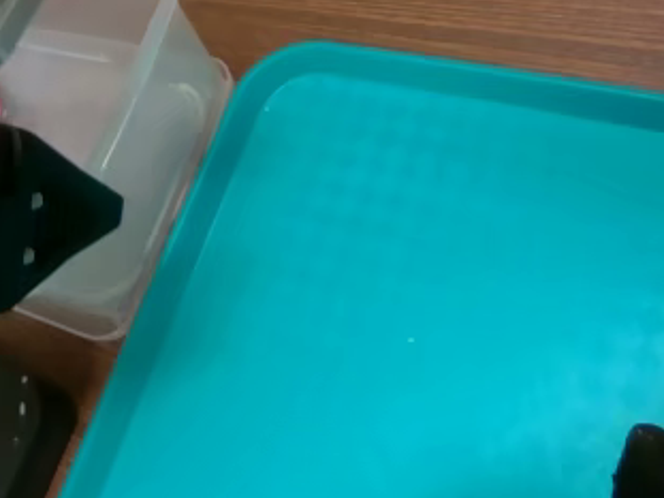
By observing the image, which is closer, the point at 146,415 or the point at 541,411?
the point at 541,411

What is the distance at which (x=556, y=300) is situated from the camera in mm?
342

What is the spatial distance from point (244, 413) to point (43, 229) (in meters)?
0.16

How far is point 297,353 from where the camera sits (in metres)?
0.37

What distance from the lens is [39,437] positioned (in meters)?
0.37

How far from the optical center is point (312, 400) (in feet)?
1.18

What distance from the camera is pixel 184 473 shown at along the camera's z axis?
1.196ft

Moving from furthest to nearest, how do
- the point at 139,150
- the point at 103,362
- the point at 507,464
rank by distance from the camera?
1. the point at 103,362
2. the point at 139,150
3. the point at 507,464

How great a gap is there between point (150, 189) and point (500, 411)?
0.22m

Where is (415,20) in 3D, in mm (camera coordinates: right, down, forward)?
(50, -139, 417)

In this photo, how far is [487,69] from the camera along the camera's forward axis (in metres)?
0.37

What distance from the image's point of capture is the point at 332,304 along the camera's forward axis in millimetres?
371

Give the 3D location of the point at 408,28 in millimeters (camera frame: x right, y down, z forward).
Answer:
(46, -133, 415)

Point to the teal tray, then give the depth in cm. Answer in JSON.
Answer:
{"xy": [502, 253], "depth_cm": 35.6}

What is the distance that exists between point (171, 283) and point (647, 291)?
24.5 centimetres

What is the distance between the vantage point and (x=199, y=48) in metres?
0.39

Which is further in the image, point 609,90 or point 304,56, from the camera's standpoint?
point 304,56

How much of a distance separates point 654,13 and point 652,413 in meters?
0.21
